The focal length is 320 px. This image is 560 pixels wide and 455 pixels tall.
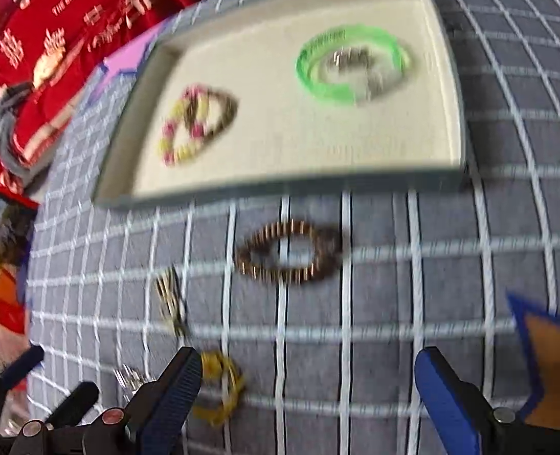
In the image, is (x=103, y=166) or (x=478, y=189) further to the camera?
(x=103, y=166)

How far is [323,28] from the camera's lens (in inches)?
9.47

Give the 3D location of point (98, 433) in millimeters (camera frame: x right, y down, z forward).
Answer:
(-50, 52, 60)

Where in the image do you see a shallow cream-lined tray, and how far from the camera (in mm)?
[285, 186], 181 mm

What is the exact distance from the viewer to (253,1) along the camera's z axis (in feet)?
0.842

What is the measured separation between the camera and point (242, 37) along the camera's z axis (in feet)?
0.935

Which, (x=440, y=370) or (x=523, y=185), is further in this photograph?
(x=523, y=185)

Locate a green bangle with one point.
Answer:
(349,65)

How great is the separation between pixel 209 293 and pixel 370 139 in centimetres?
14.6

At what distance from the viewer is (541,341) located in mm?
114

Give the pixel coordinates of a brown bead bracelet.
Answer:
(288,252)

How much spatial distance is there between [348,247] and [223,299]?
0.289 feet

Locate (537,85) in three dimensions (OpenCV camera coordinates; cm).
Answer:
(17.7, -11.0, 15.1)

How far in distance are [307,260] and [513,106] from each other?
17.3cm

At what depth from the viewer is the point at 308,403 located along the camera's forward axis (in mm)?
158

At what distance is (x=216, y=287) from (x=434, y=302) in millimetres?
138

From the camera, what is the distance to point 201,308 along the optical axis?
207 mm

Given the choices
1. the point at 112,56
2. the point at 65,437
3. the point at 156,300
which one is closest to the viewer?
the point at 65,437

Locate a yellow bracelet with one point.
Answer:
[221, 390]

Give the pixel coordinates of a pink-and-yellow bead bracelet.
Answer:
[196,132]

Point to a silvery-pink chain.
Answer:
(129, 377)

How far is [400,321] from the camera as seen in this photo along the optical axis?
0.151 metres

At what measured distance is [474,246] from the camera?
0.145 m
